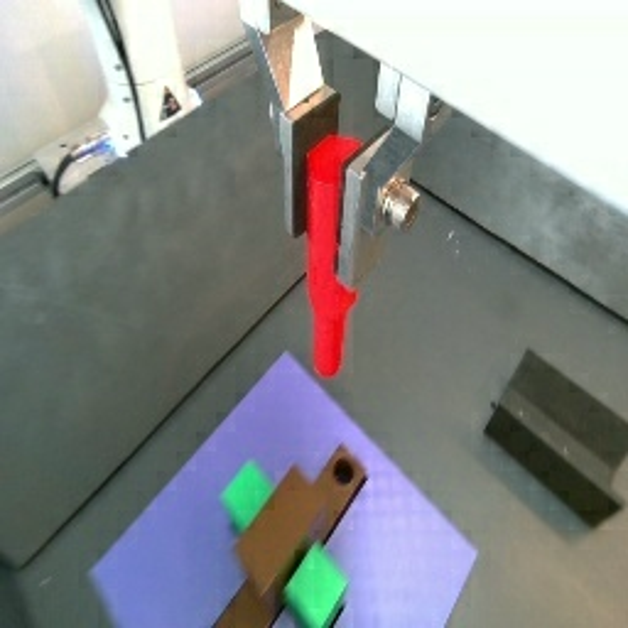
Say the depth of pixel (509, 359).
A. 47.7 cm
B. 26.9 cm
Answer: A.
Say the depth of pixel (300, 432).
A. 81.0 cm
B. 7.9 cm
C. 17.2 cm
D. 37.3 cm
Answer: D.
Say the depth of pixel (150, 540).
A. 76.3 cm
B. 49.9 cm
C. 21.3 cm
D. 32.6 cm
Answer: D.
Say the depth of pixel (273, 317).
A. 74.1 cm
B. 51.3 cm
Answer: B.
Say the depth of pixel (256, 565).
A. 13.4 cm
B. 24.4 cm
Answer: B.
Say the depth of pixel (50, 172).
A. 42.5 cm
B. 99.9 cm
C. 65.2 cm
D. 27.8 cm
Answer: C.
